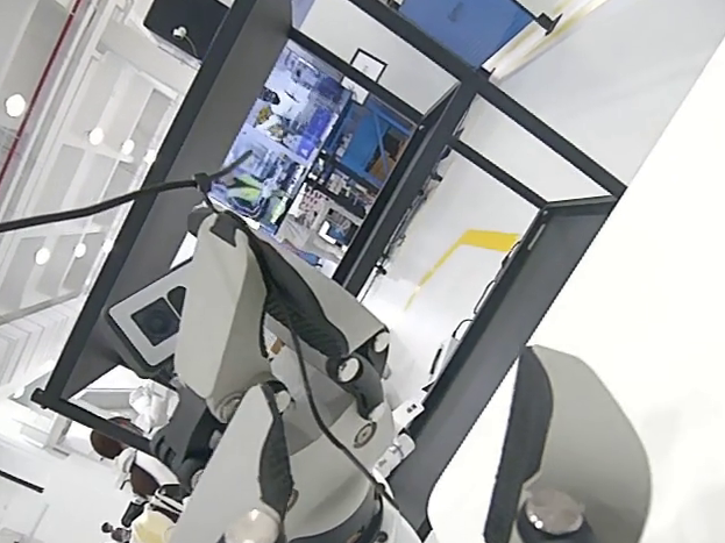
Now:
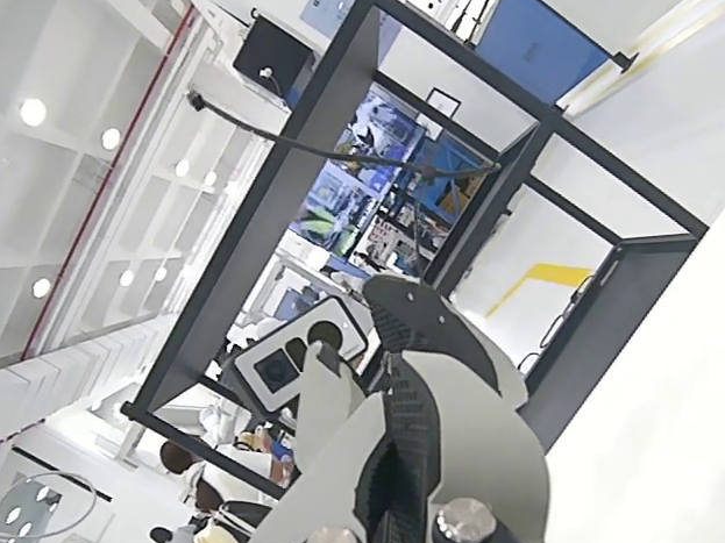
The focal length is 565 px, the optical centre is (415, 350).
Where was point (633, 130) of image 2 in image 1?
[557, 93]
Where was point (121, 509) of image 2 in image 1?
[55, 499]
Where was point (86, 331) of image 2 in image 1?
[2, 314]
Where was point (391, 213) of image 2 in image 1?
[320, 180]
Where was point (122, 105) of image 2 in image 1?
[25, 69]
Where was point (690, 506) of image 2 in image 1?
hidden
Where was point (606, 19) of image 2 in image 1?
out of view
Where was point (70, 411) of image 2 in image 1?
out of view
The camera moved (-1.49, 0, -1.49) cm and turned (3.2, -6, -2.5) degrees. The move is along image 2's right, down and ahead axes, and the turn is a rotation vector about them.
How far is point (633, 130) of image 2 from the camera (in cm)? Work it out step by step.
In image 1: (557, 93)
Lens distortion: too large to triangulate
Depth ≈ 306.2 cm
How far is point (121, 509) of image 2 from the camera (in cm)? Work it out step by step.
In image 1: (55, 499)
Lens distortion: small
Corrected for the turn = (55, 499) rotated by (-3.2, 6, 2.5) degrees = (122, 509)
Shift in x = 122 − 121 = 1 px, too small to triangulate
Depth ≈ 487.6 cm
